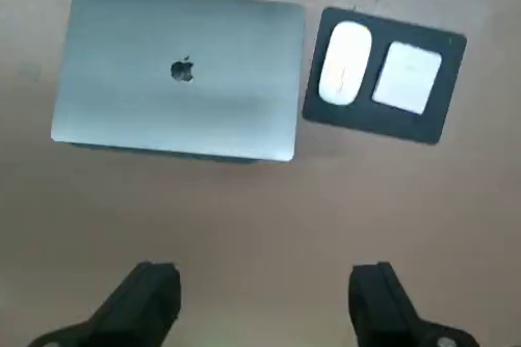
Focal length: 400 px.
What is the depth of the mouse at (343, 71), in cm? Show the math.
Physical span ≈ 11.4 cm
Edges: (335, 104), (355, 23)
Span in the image = √((355 − 335)² + (104 − 23)²) = 83 px
Depth = focal length × physical span / span in the image = 400 × 11.4 / 83 = 54.9 cm
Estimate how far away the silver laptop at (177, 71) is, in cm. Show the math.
Physical span ≈ 30.3 cm
Edges: (63, 61), (299, 83)
Span in the image = √((299 − 63)² + (83 − 61)²) = 237 px
Depth = focal length × physical span / span in the image = 400 × 30.3 / 237 = 51.1 cm
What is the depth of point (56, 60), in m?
0.574
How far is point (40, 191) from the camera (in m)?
0.619
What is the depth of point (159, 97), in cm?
51.1
